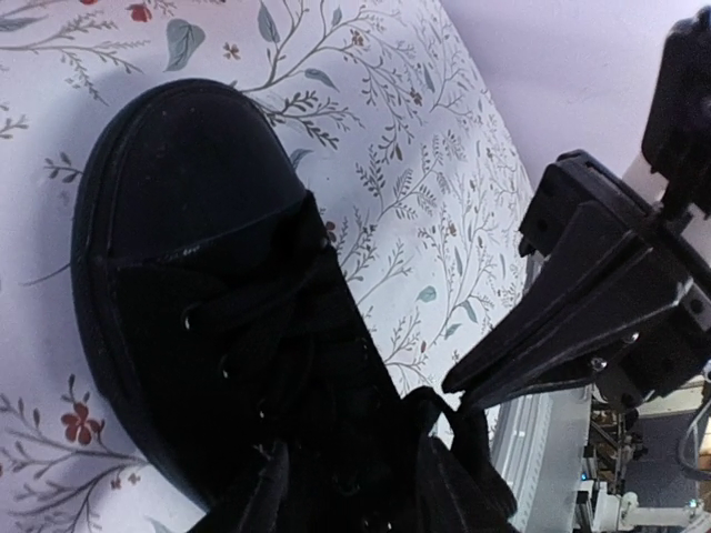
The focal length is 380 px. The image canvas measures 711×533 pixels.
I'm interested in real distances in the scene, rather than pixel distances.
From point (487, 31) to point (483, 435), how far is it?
22.11 inches

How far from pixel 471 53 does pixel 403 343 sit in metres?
0.486

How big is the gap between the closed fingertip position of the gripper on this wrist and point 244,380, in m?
0.035

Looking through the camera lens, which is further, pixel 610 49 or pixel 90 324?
pixel 610 49

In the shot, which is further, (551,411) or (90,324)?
(551,411)

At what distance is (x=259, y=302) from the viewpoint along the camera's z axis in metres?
0.094

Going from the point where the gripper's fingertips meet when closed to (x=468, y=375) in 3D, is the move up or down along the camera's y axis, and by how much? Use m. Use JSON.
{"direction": "up", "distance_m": 0.019}

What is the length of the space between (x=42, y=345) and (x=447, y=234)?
0.865ft

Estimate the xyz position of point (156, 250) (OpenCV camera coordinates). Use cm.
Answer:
(-4.8, -0.3, 8.4)

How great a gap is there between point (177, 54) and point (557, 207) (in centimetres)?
16.9

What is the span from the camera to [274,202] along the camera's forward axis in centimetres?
10.8

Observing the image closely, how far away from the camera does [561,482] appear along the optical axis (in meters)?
0.485

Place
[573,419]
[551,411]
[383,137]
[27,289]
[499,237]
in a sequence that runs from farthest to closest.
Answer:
[573,419]
[551,411]
[499,237]
[383,137]
[27,289]

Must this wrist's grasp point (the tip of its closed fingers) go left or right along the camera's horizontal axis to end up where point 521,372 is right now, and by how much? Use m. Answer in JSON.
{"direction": "right", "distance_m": 0.047}

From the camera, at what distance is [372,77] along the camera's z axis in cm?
24.9

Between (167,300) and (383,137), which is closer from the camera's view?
(167,300)

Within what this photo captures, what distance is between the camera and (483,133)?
1.372ft

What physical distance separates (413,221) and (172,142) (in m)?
0.184

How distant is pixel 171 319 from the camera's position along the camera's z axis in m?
0.085

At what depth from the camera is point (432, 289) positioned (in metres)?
0.252

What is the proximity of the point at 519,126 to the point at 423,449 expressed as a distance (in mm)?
593

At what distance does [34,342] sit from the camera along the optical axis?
0.271 feet

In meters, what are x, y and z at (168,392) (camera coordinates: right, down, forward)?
(-0.047, 0.033, 0.085)

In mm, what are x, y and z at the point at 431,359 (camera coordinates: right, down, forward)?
(52, 64, 237)

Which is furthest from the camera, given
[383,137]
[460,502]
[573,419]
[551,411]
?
[573,419]

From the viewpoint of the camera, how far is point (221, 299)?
90 millimetres

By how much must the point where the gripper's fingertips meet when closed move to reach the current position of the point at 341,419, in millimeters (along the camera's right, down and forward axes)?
(-3, -7, 7)
